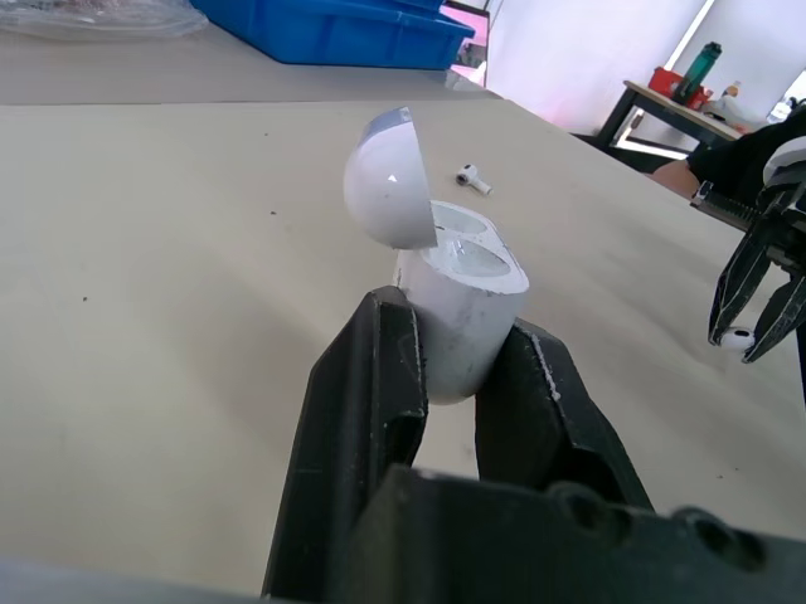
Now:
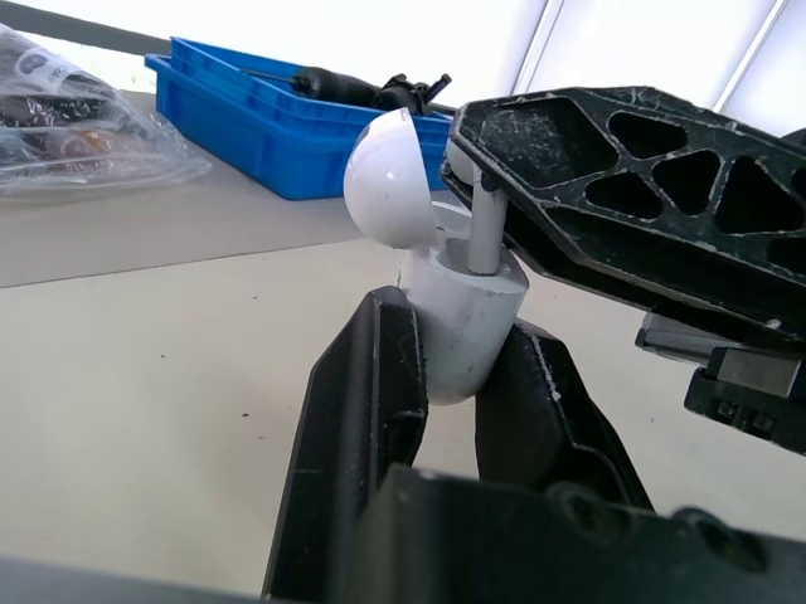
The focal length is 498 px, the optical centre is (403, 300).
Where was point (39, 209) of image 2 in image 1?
[51, 44]
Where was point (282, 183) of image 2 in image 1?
[276, 44]
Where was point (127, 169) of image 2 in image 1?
[129, 14]
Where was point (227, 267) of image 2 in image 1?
[235, 110]
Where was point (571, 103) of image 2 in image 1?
moved
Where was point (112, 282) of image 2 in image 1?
[137, 110]
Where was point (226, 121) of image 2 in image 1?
out of view
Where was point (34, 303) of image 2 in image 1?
[74, 118]
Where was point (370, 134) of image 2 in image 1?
on the gripper
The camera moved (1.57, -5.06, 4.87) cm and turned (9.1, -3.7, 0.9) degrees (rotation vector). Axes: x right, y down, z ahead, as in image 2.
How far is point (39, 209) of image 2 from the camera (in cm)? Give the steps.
In image 1: (51, 44)
Lens distortion: small
With the camera's turn undone = (51, 44) rotated by (-9.1, 3.7, -0.9) degrees = (114, 150)
Shift in x = 114 - 39 = 75 px
Pixels from centre = 114 - 403 = -289 px
Depth = (focal length · move right - pixels from centre · move ahead) / shift = (498 · 1.57 - (-289) · 4.87) / 75 = (781.86 - (-1407.43)) / 75 = 2189.29 / 75 = 29.2 cm
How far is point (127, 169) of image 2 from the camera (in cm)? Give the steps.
In image 1: (129, 14)
Lens distortion: small
With the camera's turn undone = (129, 14) rotated by (-9.1, 3.7, -0.9) degrees = (184, 122)
Shift in x = 184 - 127 = 57 px
Pixels from centre = 184 - 403 = -219 px
Depth = (focal length · move right - pixels from centre · move ahead) / shift = (498 · 1.57 - (-219) · 4.87) / 57 = (781.86 - (-1066.53)) / 57 = 1848.39 / 57 = 32.4 cm
